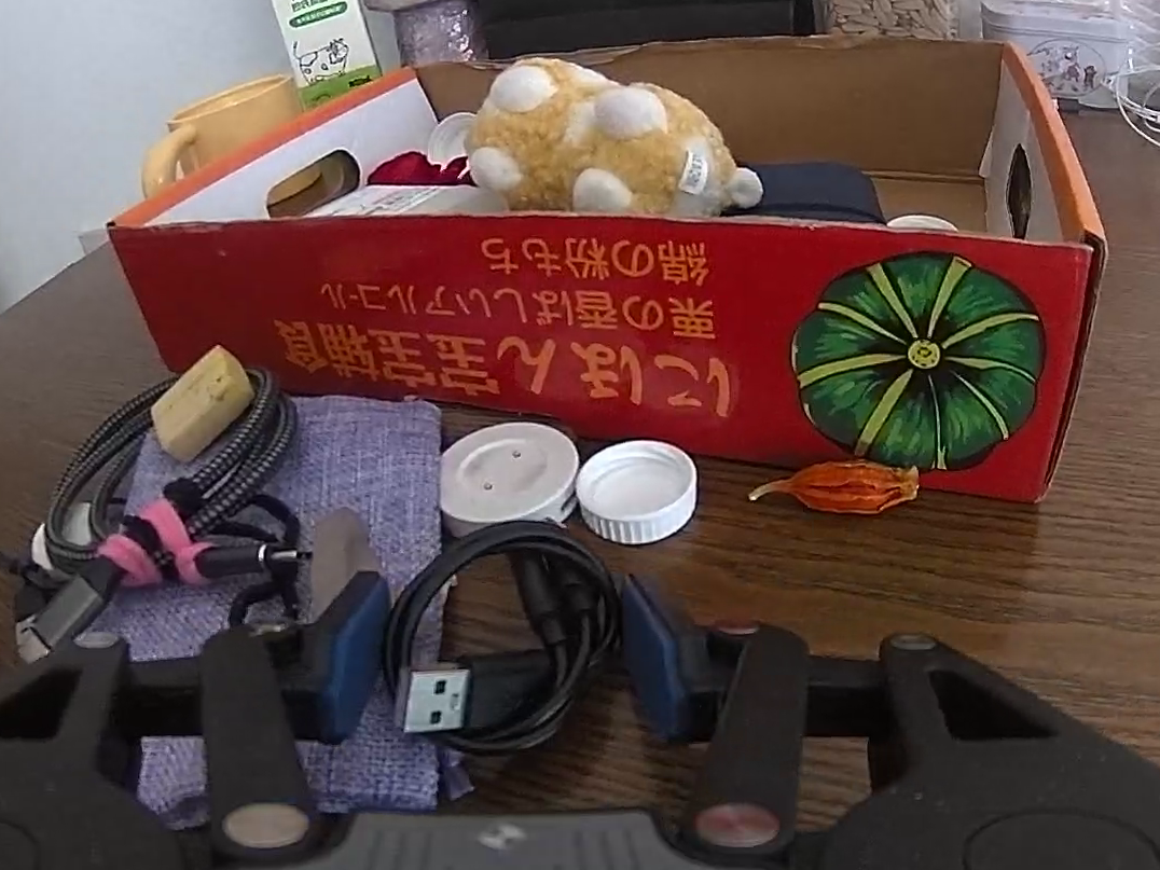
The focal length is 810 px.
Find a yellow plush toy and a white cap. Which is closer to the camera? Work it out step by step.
Yellow plush toy: at (560, 136), depth: about 26.7 cm
White cap: at (638, 486), depth: about 19.5 cm
Compare the depths: 19.5 < 26.7
Answer: white cap
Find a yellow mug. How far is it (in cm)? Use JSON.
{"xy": [207, 130], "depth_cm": 47.6}
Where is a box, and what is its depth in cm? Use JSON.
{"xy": [782, 345], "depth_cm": 17.6}
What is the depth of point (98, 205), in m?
1.21
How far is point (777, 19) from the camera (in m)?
0.50
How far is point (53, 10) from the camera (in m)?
0.99
